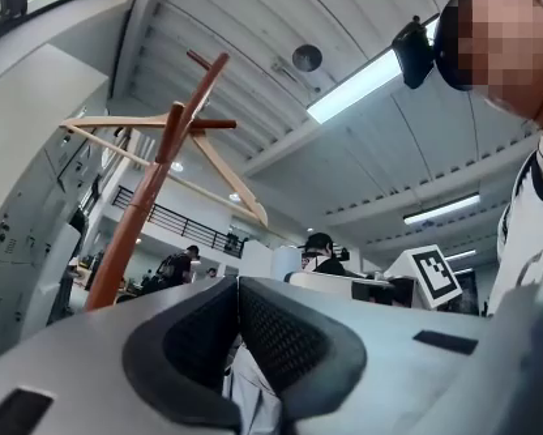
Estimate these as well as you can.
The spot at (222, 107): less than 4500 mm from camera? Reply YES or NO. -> YES
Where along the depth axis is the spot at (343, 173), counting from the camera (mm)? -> 2702 mm.
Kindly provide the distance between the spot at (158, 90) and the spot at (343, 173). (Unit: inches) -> My estimate is 102.6 in.
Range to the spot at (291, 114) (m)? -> 1.904 m or so.
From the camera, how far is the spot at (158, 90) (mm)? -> Around 1662 mm.
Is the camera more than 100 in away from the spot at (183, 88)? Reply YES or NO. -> NO
